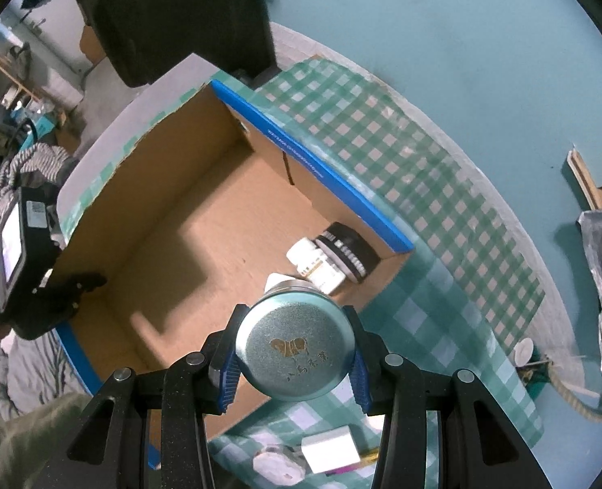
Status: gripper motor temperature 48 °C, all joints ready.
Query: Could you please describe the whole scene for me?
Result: A black gripper is holding a round container above an open box on a table with a checked cover. A few small items sit in the box and on the table beside it. Part of a cluttered room can be seen at the left.
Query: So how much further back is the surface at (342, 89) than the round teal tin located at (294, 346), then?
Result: 595 millimeters.
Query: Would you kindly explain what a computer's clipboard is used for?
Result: It temporarily holds copied or cut data so that it can be pasted somewhere else.
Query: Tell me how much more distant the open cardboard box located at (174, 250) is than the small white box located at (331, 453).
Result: 69 millimeters.
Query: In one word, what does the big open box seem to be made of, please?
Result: Cardboard
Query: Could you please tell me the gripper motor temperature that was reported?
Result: The reported gripper motor temperature is 48 °C.
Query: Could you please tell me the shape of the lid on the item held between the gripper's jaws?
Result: The lid is round.
